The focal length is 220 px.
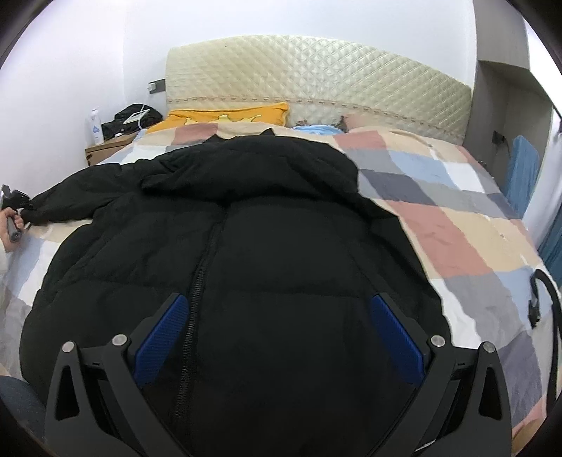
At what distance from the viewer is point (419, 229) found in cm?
37.2

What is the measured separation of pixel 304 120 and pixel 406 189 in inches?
26.31

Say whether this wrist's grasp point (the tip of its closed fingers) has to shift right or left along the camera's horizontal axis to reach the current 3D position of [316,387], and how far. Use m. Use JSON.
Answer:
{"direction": "right", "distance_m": 0.025}

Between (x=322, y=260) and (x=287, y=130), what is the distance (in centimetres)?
65.2

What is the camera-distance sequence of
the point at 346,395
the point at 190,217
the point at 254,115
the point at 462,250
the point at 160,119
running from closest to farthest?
the point at 346,395
the point at 190,217
the point at 462,250
the point at 254,115
the point at 160,119

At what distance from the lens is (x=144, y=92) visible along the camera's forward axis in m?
1.010

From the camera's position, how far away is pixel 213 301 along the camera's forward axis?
17.2 cm

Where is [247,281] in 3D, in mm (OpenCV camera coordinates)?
(-29, 45, 193)

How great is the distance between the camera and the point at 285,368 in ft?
0.434

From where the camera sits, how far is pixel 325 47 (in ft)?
2.416

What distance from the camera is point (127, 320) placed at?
0.145 metres

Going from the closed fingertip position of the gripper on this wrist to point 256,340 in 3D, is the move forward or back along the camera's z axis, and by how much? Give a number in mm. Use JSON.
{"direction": "forward", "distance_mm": 20}

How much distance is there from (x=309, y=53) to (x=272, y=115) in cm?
40.2

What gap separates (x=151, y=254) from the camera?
21.4cm

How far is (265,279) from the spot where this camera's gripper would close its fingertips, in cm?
7.0

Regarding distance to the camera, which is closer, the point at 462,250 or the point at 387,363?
the point at 387,363

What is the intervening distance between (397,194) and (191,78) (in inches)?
43.77

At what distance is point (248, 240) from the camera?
240mm

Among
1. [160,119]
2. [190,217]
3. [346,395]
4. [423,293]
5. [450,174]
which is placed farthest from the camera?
[160,119]

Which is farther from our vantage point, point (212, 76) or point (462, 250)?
point (212, 76)

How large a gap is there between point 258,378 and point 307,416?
0.045m

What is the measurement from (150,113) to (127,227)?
1.189 meters

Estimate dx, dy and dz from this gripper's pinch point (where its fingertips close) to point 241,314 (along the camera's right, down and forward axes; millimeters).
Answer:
(-31, 31, 37)

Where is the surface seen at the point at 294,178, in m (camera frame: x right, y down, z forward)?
(0.024, -0.084, 0.336)

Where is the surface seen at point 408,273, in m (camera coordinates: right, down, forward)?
(0.159, 0.051, 0.229)

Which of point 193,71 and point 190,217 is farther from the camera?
point 193,71

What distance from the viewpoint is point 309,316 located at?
0.170 m
